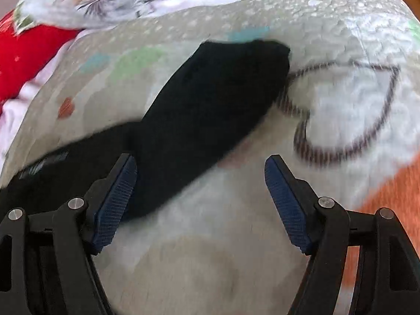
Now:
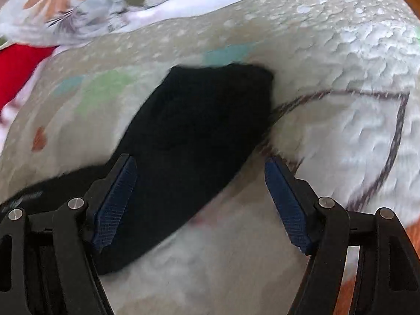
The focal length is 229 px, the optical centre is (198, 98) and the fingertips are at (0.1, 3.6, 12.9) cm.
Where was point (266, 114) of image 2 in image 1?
[283, 78]
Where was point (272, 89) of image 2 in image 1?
[288, 59]
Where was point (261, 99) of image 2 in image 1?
[278, 67]
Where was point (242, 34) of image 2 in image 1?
[261, 21]
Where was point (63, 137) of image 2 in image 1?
[93, 103]
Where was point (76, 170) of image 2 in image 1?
[108, 129]
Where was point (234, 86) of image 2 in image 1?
[257, 57]
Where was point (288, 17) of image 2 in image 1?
[300, 8]
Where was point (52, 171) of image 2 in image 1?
[80, 134]
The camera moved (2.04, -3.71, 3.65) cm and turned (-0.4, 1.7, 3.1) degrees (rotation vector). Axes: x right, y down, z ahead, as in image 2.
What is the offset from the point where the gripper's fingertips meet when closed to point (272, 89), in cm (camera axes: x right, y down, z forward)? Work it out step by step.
In image 1: (288, 59)
Lens distortion: too large to triangulate
Estimated depth ≈ 18.2 cm
Right of the camera ≈ 6.1 cm
Down from the camera ≈ -0.7 cm
Offset = (right, down, depth) − fingertips = (6.1, -0.7, 18.2) − (0.1, 3.6, 12.9) = (6.0, -4.3, 5.3) cm
Would closing now pinch that exact spot? no
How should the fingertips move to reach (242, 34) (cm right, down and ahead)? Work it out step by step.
In image 1: (261, 21)
Lens distortion: too large to triangulate
Estimated depth ≈ 24.2 cm
Right of the camera ≈ 4.9 cm
Down from the camera ≈ -7.0 cm
Offset = (right, down, depth) − fingertips = (4.9, -7.0, 24.2) − (0.1, 3.6, 12.9) = (4.8, -10.6, 11.3) cm
Would closing now pinch that exact spot? no
